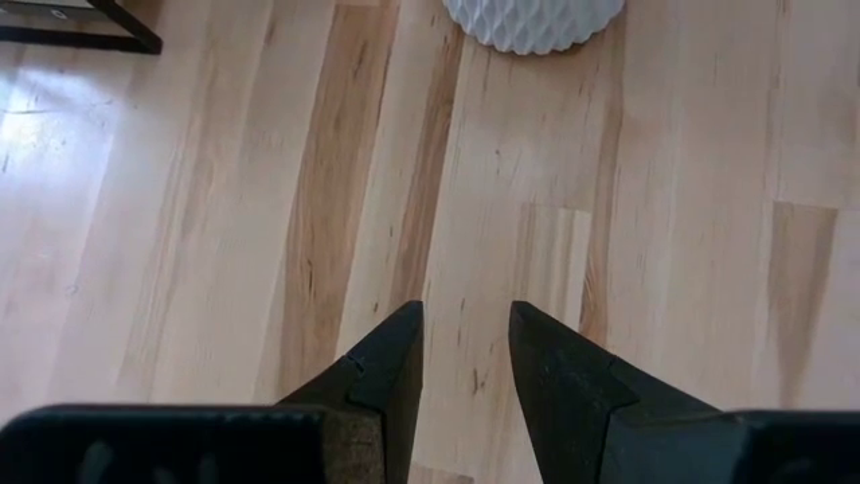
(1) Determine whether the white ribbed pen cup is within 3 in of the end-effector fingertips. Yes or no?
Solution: no
